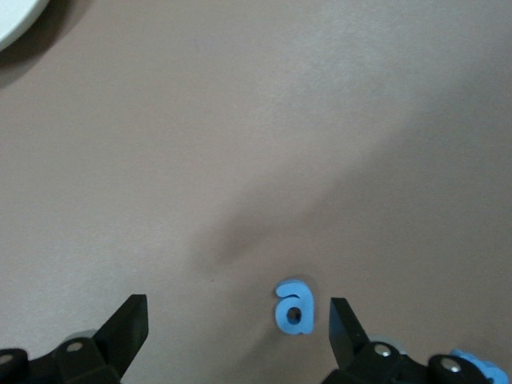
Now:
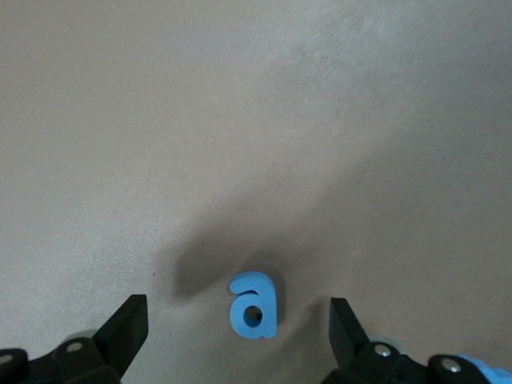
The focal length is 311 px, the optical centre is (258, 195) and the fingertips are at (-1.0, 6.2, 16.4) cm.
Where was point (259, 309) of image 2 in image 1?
[299, 310]
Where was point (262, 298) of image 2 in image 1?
[301, 301]
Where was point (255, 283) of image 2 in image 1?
[296, 288]
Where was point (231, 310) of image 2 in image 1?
[276, 311]
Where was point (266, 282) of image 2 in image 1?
[305, 288]
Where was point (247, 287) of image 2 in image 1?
[290, 292]
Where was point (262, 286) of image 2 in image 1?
[302, 291]
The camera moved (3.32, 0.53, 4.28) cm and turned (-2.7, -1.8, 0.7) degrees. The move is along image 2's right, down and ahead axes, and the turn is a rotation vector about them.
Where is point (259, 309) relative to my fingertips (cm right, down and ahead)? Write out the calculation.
Same point in image 1: (299, 310)
Lens distortion: small
Without the rotation = (299, 310) rotated by (2.7, 1.8, -0.7) degrees = (310, 294)
Disparity in x = 310 - 259 = 51 px
Pixels from centre = 310 - 258 = 52 px
Depth = (focal length * move right - pixels from centre * move ahead) / disparity = (311 * 3.32 - 52 * 4.28) / 51 = (1032.52 - 222.56) / 51 = 809.96 / 51 = 15.9 cm
Right of the camera = (x - centre x) * depth / focal length = (259 - 258) * 15.9 / 311 = 0.1 cm
Down from the camera = (y - centre y) * depth / focal length = (309 - 195) * 15.9 / 311 = 5.8 cm
Offset = (right, down, depth) - fingertips = (0.1, 5.8, 15.9) - (-1.0, 6.2, 16.4) = (1.1, -0.4, -0.5) cm
Between the fingers? yes
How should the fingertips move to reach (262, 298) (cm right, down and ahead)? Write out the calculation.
Same point in image 1: (301, 301)
Lens distortion: small
Without the rotation = (301, 301) rotated by (2.7, 1.8, -0.7) degrees = (311, 285)
Disparity in x = 311 - 262 = 49 px
Pixels from centre = 311 - 258 = 53 px
Depth = (focal length * move right - pixels from centre * move ahead) / disparity = (311 * 3.32 - 53 * 4.28) / 49 = (1032.52 - 226.84) / 49 = 805.68 / 49 = 16.4 cm
Right of the camera = (x - centre x) * depth / focal length = (262 - 258) * 16.4 / 311 = 0.2 cm
Down from the camera = (y - centre y) * depth / focal length = (298 - 195) * 16.4 / 311 = 5.4 cm
Offset = (right, down, depth) - fingertips = (0.2, 5.4, 16.4) - (-1.0, 6.2, 16.4) = (1.2, -0.8, 0.0) cm
Between the fingers? yes
